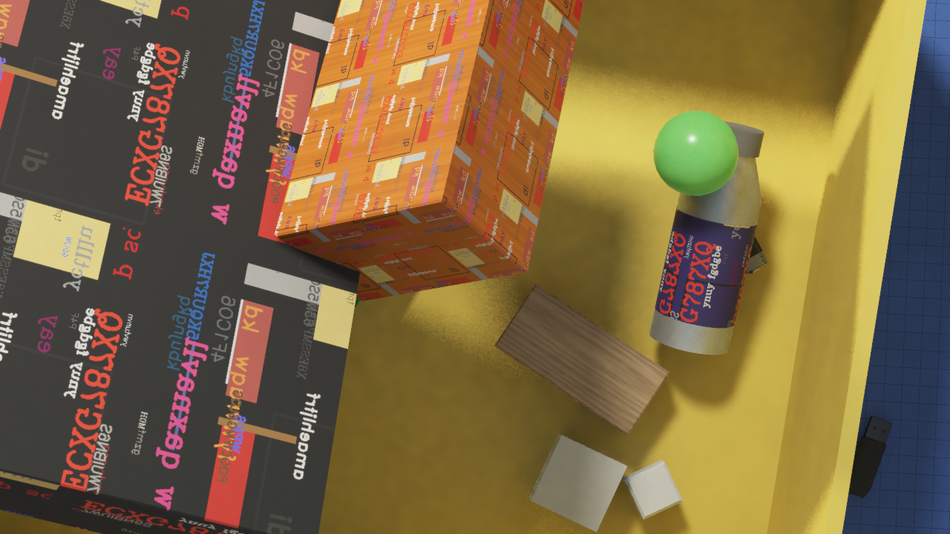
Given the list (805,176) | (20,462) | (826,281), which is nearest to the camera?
(20,462)

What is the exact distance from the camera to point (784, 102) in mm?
1067

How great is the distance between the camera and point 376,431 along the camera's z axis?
41.62 inches

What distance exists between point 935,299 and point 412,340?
291 millimetres

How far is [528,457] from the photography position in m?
1.056

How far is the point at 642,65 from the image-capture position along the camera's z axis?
106.8cm

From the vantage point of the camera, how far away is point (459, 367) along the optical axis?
1.059 metres

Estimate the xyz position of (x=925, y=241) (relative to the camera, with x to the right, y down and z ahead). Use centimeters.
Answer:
(25.0, -1.4, 106.6)

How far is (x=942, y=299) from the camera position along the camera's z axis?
106.4 cm

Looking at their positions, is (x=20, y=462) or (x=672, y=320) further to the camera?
(x=672, y=320)

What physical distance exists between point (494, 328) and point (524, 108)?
226mm

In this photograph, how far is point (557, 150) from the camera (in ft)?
3.497

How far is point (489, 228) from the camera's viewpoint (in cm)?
82.7

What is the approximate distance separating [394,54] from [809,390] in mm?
291

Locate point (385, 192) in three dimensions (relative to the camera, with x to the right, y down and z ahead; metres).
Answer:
(-0.039, -0.032, 0.828)

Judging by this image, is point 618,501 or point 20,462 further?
point 618,501

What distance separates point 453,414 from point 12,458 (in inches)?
12.98
